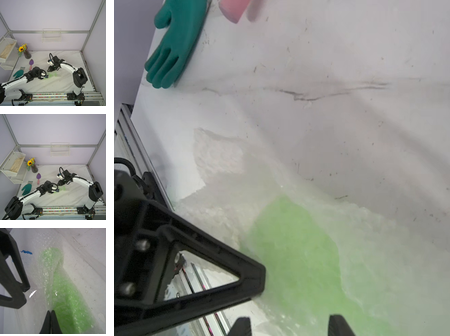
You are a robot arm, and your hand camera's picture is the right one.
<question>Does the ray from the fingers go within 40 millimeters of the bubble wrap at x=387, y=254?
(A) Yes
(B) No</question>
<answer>B</answer>
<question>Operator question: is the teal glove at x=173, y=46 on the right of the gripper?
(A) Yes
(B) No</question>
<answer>B</answer>
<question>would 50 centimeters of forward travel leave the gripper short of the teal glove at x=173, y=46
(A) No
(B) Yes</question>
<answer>A</answer>
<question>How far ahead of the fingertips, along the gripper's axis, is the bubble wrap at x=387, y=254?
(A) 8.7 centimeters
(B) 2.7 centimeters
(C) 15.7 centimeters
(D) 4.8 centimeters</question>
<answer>A</answer>
